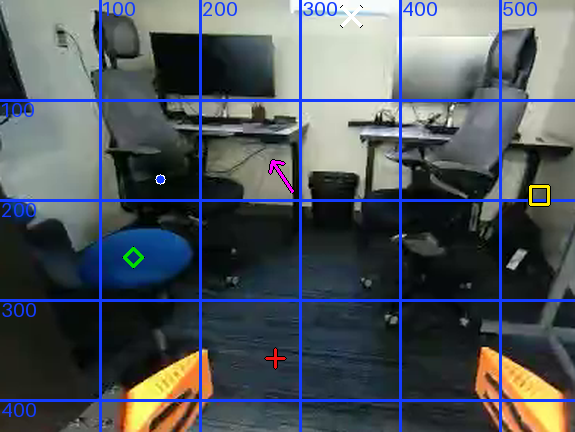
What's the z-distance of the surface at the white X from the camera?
2.46 meters
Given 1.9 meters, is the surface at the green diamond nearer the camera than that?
yes
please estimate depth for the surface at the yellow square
2.20 meters
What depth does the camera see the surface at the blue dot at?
2.07 meters
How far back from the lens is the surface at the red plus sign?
1.43 meters
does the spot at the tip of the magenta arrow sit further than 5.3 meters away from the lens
no
